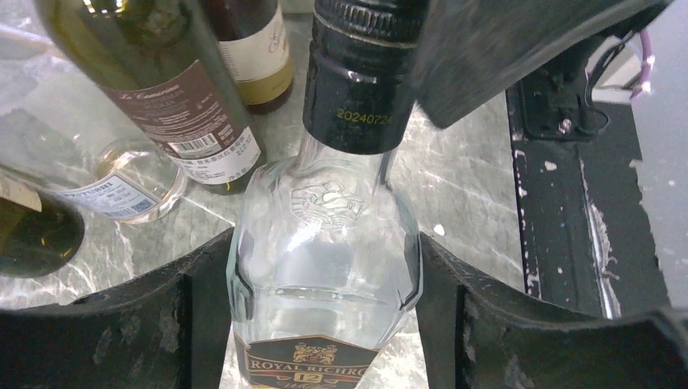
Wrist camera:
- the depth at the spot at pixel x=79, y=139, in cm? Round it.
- 28 cm
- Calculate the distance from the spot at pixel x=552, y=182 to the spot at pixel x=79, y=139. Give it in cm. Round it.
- 42 cm
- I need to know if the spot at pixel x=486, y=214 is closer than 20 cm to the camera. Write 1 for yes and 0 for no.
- 0
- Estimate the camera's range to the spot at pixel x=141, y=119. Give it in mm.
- 205 mm
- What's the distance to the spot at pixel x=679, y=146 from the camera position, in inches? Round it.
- 13 in
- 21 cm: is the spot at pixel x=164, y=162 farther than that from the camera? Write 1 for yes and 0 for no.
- 1
